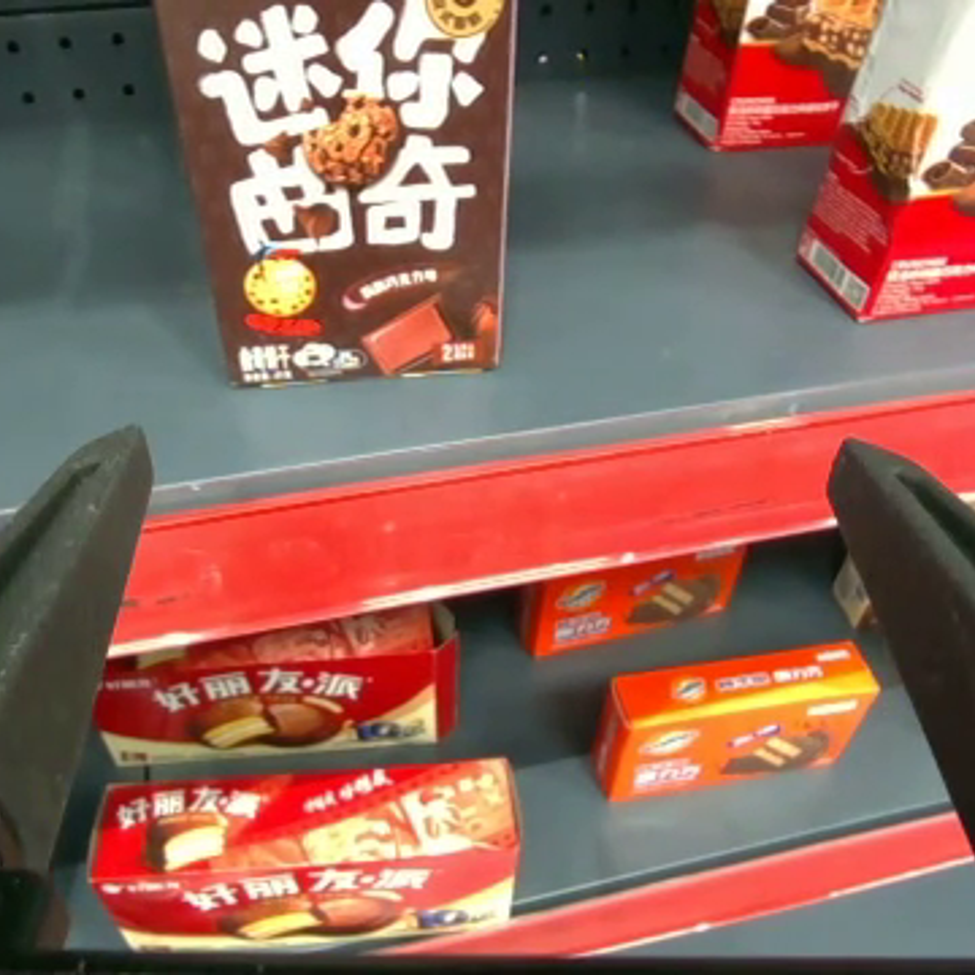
Longest side of the cookie box at pixel 754,716 — how long?
Options: 184 mm | 84 mm | 885 mm | 404 mm
184 mm

